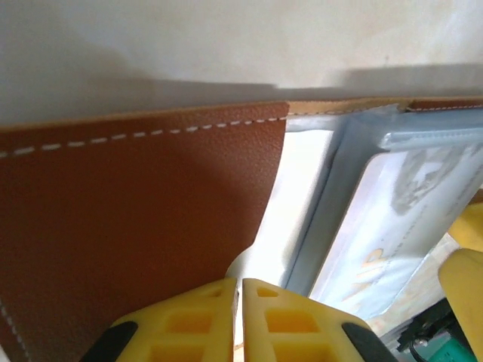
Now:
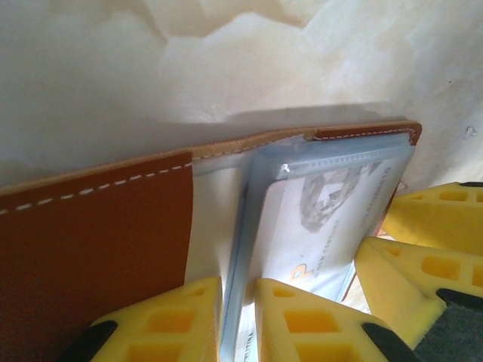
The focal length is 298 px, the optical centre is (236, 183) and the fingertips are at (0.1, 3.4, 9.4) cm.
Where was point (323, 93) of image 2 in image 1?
[424, 48]
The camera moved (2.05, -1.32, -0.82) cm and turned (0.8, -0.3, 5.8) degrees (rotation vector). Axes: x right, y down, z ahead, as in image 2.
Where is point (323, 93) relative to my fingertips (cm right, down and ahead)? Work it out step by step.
Same point in image 1: (424, 48)
Lens distortion: small
With the camera's turn undone = (424, 48) rotated by (-0.8, 0.3, -5.8) degrees = (411, 34)
Disparity in x = 411 - 323 = 88 px
Pixels from centre = 411 - 236 = 175 px
Depth = (focal length × move right - pixels from centre × move ahead) / disparity = (298 × 2.05 - 175 × (-0.82)) / 88 = (610.9 - (-143.5)) / 88 = 754.4 / 88 = 8.6 cm
Right of the camera = (x - centre x) × depth / focal length = (323 - 236) × 8.6 / 298 = 2.5 cm
Down from the camera = (y - centre y) × depth / focal length = (93 - 183) × 8.6 / 298 = -2.6 cm
From the fingertips = (right, down, depth) - fingertips = (2.5, -2.6, 8.6) - (0.1, 3.4, 9.4) = (2.4, -6.0, -0.8) cm
If I closed now, would that point be between the fingertips? no
